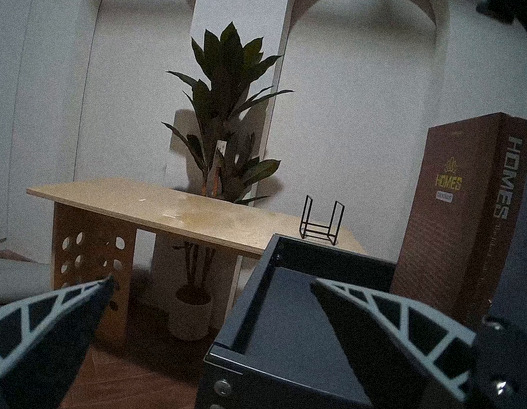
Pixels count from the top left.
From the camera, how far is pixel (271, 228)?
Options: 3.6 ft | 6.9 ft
3.6 ft
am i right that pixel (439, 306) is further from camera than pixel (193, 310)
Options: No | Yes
No
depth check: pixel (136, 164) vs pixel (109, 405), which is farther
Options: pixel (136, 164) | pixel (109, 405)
pixel (136, 164)
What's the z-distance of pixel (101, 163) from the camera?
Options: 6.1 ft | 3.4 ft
6.1 ft
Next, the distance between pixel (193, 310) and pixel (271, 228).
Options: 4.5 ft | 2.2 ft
2.2 ft
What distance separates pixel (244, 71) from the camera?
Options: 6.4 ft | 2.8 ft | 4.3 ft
4.3 ft
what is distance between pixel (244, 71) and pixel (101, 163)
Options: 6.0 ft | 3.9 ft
3.9 ft
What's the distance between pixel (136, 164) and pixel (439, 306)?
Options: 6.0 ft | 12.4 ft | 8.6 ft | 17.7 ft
6.0 ft
